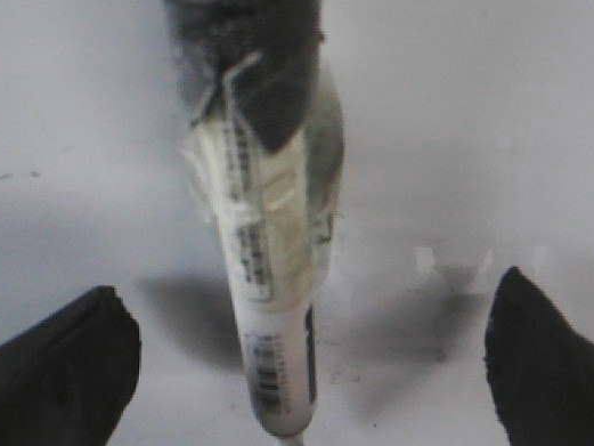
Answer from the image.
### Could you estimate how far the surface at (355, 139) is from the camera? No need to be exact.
Looks like 4in.

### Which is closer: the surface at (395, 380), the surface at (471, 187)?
the surface at (471, 187)

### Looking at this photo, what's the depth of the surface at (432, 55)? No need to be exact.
Close to 4in.

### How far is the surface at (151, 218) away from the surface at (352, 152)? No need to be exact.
Around 2in, point to point.

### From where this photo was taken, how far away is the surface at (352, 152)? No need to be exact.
Its depth is about 4in.

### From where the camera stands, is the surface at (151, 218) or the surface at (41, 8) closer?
The surface at (41, 8) is nearer.

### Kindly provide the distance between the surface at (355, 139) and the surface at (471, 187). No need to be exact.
I get 1in.

